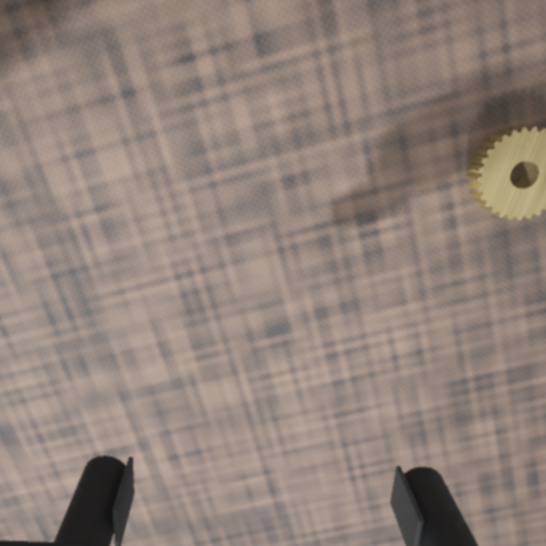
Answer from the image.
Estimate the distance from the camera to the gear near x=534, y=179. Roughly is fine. 19 cm
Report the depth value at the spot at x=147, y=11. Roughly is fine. 16 cm
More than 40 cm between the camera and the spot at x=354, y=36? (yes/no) no
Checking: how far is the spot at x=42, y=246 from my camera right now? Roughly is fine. 19 cm
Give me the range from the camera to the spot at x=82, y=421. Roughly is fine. 22 cm
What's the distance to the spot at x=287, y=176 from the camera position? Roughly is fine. 19 cm
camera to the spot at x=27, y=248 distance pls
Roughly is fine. 19 cm
